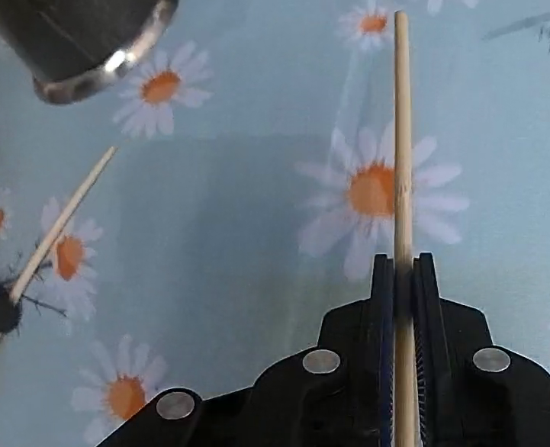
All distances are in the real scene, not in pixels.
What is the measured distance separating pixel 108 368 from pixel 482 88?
0.199 metres

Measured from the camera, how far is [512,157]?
0.534 ft

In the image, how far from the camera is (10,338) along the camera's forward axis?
209 millimetres

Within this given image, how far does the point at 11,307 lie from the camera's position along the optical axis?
21.4 centimetres

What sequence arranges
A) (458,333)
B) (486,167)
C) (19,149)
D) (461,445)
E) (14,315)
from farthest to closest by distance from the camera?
1. (19,149)
2. (14,315)
3. (486,167)
4. (458,333)
5. (461,445)

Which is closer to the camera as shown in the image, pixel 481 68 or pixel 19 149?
pixel 481 68

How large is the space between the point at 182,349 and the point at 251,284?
0.038 metres

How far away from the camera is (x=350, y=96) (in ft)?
0.648

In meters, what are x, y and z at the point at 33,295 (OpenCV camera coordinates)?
(-0.123, 0.039, 0.214)

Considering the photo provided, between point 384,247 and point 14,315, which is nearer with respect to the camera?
point 384,247

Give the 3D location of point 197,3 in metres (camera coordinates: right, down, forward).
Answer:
(-0.053, -0.129, 0.261)

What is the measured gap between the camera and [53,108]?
0.267m

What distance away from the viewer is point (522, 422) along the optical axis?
0.061 m

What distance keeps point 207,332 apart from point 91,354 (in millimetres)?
59

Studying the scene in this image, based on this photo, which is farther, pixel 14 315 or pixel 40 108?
pixel 40 108

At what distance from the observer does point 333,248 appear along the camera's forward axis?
17.3 cm

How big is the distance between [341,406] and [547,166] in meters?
0.133

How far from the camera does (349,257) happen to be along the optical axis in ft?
0.559

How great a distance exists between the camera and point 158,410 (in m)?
0.075

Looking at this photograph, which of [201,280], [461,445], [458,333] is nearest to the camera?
[461,445]

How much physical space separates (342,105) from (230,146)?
52mm

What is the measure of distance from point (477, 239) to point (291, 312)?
0.072 meters

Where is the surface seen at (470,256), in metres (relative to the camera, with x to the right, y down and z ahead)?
(0.068, 0.013, 0.155)
